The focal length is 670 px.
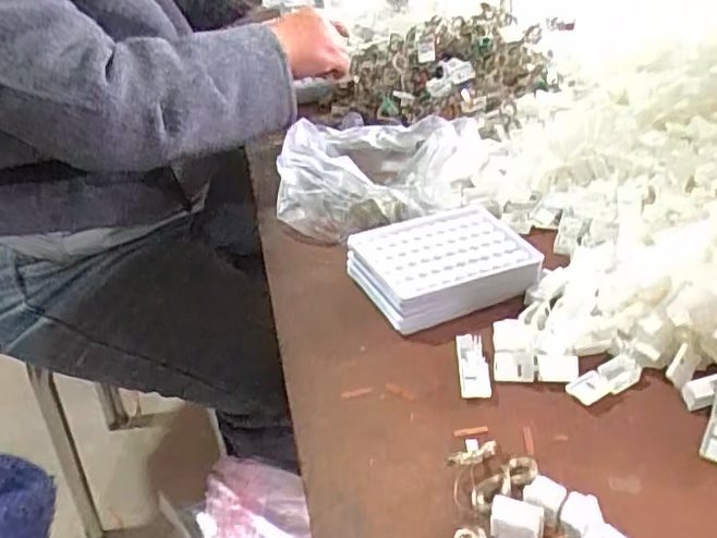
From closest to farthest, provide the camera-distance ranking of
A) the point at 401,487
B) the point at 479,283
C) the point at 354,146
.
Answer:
the point at 401,487, the point at 479,283, the point at 354,146

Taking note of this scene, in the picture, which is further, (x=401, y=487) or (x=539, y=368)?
(x=539, y=368)

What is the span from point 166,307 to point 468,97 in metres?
0.459

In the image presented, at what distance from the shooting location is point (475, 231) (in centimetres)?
57.3

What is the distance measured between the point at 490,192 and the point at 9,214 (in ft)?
1.857

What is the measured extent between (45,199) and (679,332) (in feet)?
2.266

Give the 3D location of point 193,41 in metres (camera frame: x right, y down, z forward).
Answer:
(-0.180, -0.247, 0.725)

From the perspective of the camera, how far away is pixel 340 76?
0.861 metres

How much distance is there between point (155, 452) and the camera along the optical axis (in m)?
1.392

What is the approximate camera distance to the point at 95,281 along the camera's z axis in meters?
0.828

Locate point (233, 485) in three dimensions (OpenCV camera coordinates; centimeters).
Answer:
(-15.9, 27.5, 84.9)

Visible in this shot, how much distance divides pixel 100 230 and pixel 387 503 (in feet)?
1.943

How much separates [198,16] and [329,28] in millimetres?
576

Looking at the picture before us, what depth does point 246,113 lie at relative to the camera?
0.724 m

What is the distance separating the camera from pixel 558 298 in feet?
1.667

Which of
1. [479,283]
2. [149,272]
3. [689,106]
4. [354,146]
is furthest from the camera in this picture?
[149,272]

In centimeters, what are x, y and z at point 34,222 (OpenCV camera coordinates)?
(-39.1, -5.6, 80.4)

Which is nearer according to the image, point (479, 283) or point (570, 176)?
point (479, 283)

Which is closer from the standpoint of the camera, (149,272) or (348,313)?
(348,313)

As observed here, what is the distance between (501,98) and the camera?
2.583ft

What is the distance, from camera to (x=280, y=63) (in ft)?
2.367

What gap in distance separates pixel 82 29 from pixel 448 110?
40.9 cm

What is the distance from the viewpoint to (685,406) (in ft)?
1.450
